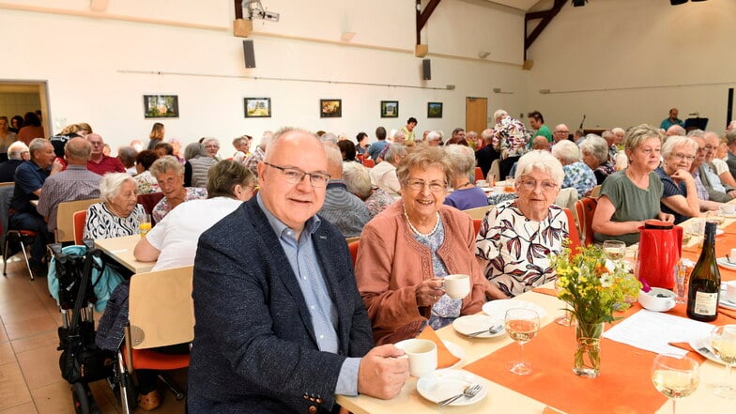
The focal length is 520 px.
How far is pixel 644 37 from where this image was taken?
15.6 meters

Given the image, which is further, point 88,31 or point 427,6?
point 427,6

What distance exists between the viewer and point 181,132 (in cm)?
981

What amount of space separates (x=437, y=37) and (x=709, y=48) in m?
7.59

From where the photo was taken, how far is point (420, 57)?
14.2 m

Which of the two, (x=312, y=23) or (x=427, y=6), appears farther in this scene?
(x=427, y=6)

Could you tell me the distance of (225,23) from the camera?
33.0 ft

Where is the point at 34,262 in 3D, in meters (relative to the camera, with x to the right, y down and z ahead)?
(-3.59, 0.60, 5.62)

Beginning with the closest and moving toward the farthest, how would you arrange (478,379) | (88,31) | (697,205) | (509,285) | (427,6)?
(478,379)
(509,285)
(697,205)
(88,31)
(427,6)

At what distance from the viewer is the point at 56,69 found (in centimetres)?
829

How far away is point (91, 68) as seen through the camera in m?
8.63

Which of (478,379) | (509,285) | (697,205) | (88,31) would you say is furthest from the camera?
(88,31)

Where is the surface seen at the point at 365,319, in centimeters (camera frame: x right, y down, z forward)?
(-1, 41, 189)

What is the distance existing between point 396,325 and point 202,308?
0.83 m

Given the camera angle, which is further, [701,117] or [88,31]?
[701,117]

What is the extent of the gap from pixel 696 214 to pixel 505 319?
3.18 m

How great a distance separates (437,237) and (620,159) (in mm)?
5100

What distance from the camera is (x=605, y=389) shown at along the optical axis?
1403 mm

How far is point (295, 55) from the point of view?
11.3m

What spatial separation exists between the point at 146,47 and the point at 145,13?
56 centimetres

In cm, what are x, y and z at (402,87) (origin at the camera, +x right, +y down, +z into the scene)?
(91, -315, 1381)

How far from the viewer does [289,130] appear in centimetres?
174

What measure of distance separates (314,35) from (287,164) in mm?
10513
